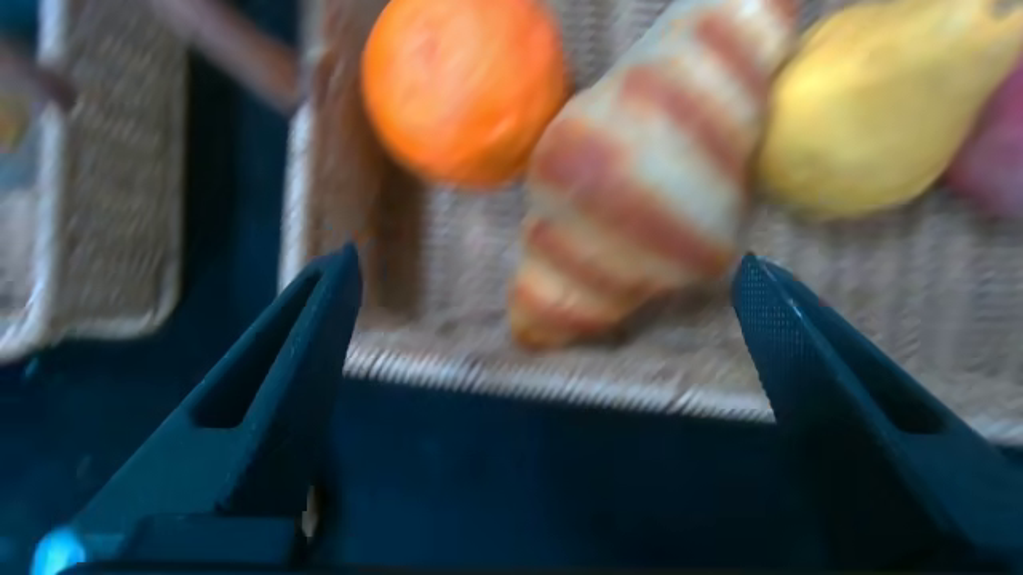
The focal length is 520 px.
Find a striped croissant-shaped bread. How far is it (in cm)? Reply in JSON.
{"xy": [636, 181], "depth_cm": 15.8}
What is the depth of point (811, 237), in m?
0.217
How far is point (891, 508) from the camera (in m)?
0.074
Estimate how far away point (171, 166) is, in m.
0.243
